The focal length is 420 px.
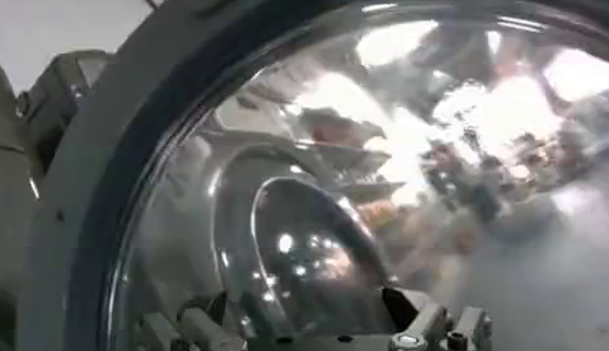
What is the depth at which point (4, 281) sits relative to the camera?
0.326m

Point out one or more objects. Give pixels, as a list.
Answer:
- domed glass [416, 179]

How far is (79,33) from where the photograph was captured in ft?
5.978

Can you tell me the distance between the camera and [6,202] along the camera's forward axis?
37.6 cm

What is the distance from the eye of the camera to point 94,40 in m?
1.871

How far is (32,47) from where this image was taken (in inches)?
61.13

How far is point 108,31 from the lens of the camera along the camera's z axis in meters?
1.994

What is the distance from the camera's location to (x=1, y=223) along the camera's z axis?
0.361 m

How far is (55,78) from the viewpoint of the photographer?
1.743 feet
